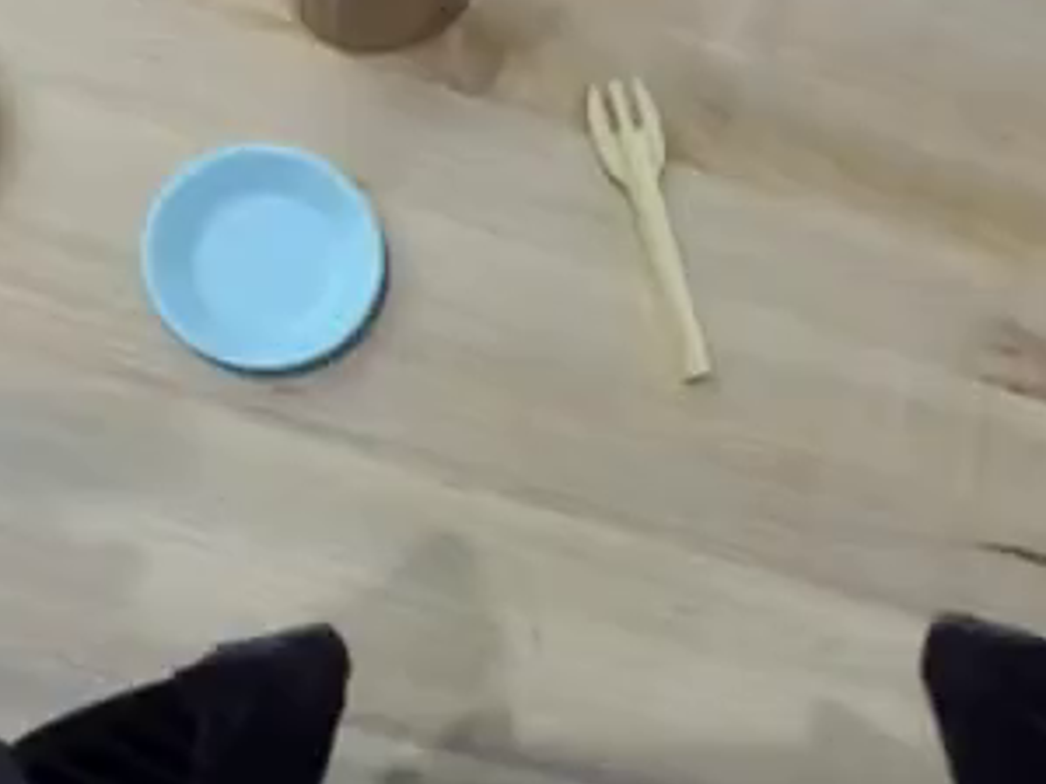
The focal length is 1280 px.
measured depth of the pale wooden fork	461 millimeters
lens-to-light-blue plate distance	436 millimeters
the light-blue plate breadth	79 millimeters
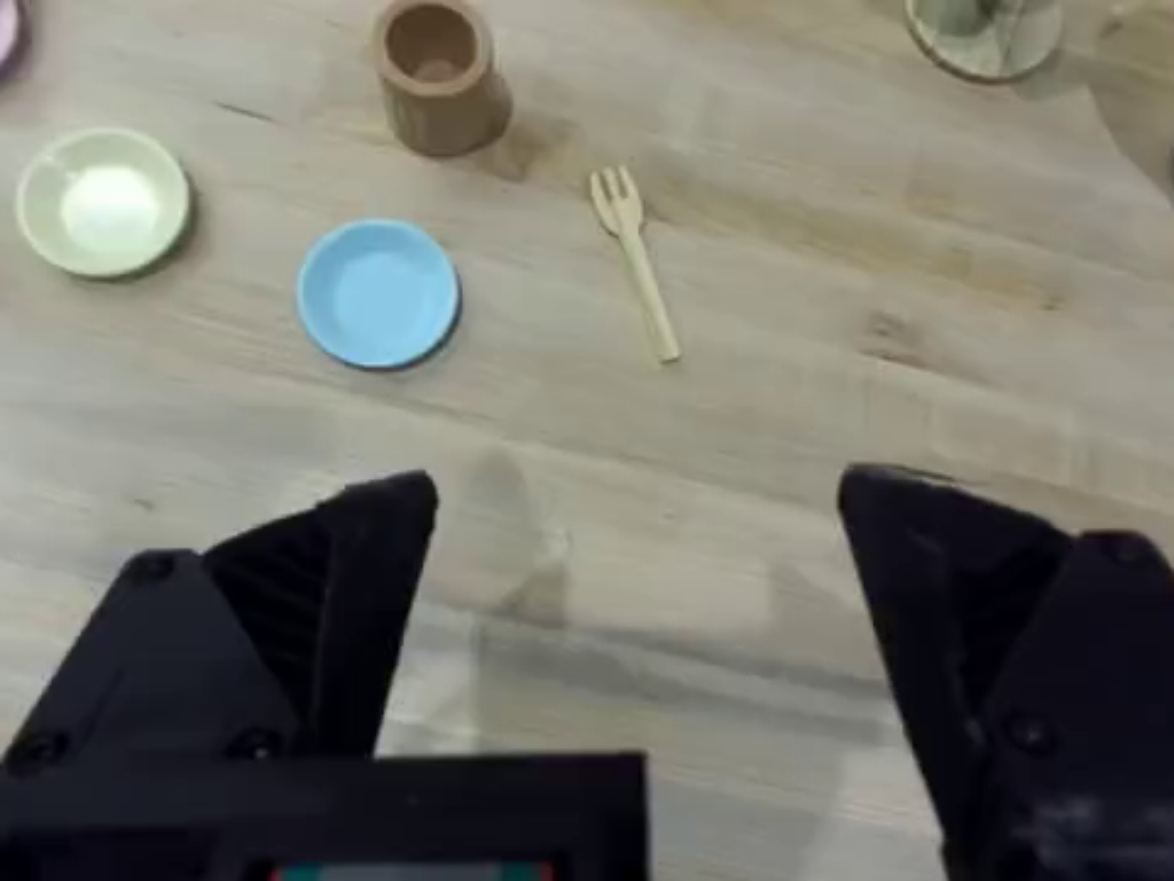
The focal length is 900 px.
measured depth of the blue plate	458 millimeters
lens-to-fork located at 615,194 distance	485 millimeters
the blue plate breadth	78 millimeters
